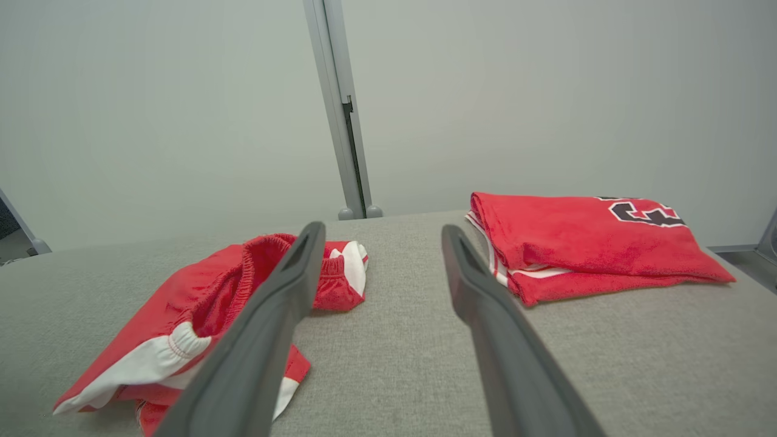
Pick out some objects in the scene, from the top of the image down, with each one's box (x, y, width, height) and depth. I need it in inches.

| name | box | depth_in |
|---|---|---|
| folded red garment | [466, 192, 270, 114] | 10.3 |
| folded red garment | [54, 234, 314, 202] | 6.5 |

